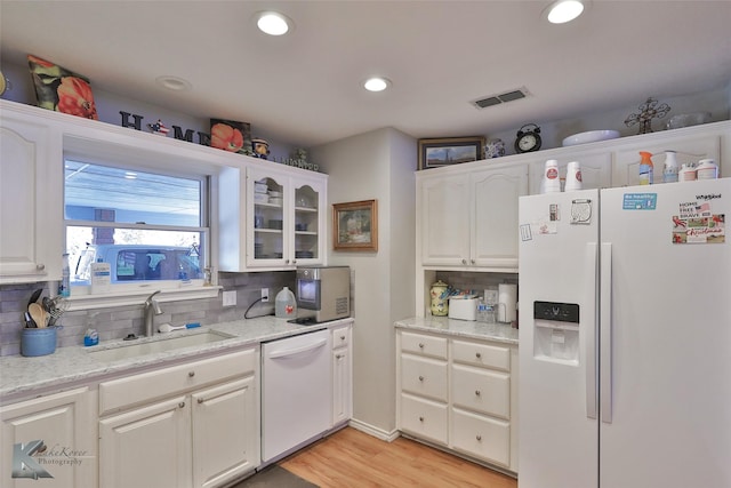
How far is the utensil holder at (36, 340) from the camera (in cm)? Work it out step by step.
Edges: (20, 342), (57, 342)
Physical size ≈ 19.0 cm
Size in pixels = 57 − 20 = 37 px
Focal length ≈ 350 px
Distance from the camera = focal length × physical size / size in pixels = 350 × 19.0 / 37 = 179.7 cm
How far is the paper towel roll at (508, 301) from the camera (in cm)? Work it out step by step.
Edges: (508, 283), (507, 323)
Physical size ≈ 30.2 cm
Size in pixels = √((508 − 507)² + (323 − 283)²) = 40 px
Distance from the camera = focal length × physical size / size in pixels = 350 × 30.2 / 40 = 264.2 cm
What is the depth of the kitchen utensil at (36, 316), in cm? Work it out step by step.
Edges: (32, 303), (44, 328)
Physical size ≈ 14.6 cm
Size in pixels = √((44 − 32)² + (328 − 303)²) = 28 px
Distance from the camera = focal length × physical size / size in pixels = 350 × 14.6 / 28 = 182.5 cm
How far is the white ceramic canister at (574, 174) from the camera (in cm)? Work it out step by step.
Edges: (574, 161), (573, 190)
Physical size ≈ 17.3 cm
Size in pixels = √((574 − 573)² + (190 − 161)²) = 29 px
Distance from the camera = focal length × physical size / size in pixels = 350 × 17.3 / 29 = 208.8 cm
